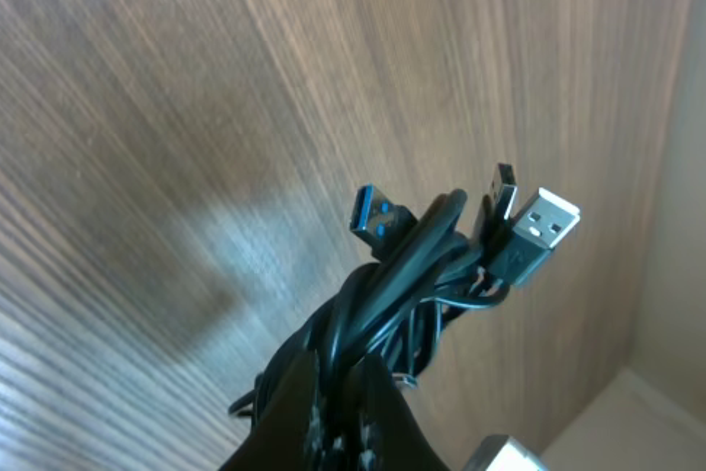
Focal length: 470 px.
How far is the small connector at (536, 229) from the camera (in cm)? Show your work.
True size ≈ 2.8 cm
Edge pixels: (494, 275), (564, 200)
Size in the image = √((564 - 494)² + (275 - 200)²) = 103 px
Distance from the camera = focal length · true size / size in the image = 470 · 2.8 / 103 = 12.8 cm
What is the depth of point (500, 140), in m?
0.355
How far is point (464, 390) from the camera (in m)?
0.516
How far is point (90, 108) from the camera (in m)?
0.192
